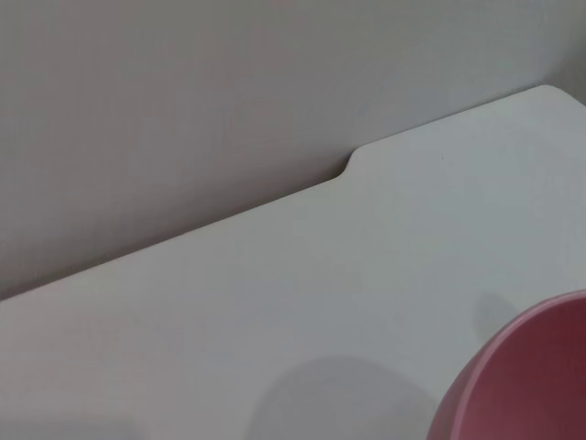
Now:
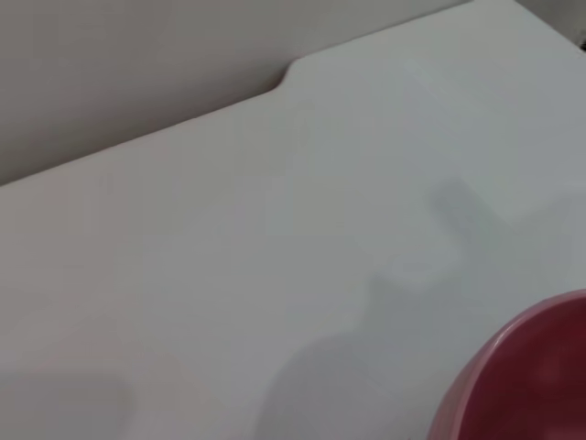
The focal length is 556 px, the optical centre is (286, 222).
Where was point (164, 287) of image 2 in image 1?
[241, 365]
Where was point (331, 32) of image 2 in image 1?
[392, 124]
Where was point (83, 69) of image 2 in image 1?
[178, 163]
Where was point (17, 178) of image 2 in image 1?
[110, 255]
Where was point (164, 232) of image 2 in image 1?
[240, 312]
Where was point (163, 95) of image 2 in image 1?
[240, 182]
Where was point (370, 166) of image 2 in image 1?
[429, 253]
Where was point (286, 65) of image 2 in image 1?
[349, 153]
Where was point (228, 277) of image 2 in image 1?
[298, 358]
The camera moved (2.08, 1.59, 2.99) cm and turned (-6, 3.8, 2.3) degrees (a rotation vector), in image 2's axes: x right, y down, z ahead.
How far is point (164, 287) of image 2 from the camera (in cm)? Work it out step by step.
In image 1: (241, 365)
Lens distortion: small
Corrected for the turn = (241, 365) rotated by (6, -3.8, -2.3) degrees = (210, 308)
Parallax in x = 210 - 164 = 46 px
Pixels from centre = 210 - 286 = -76 px
Depth = (focal length * move right - pixels from centre * move ahead) / parallax = (556 * 2.08 - (-76) * 2.99) / 46 = (1156.48 - (-227.24)) / 46 = 1383.72 / 46 = 30.1 cm
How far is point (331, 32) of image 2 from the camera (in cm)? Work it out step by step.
In image 1: (392, 124)
Lens distortion: small
Corrected for the turn = (392, 124) rotated by (6, -3.8, -2.3) degrees = (351, 60)
Parallax in y = 60 - 32 = 28 px
Pixels from centre = 60 - 222 = -162 px
Depth = (focal length * move down - pixels from centre * move ahead) / parallax = (556 * 1.59 - (-162) * 2.99) / 28 = (884.04 - (-484.38)) / 28 = 1368.42 / 28 = 48.9 cm
